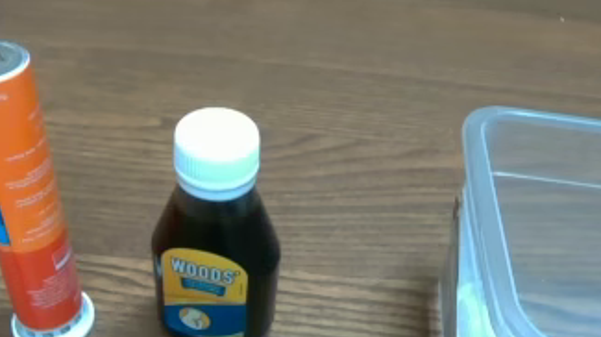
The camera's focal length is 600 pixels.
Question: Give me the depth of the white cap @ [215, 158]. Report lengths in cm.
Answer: Approximately 20.1 centimetres

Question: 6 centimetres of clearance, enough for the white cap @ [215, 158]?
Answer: Yes

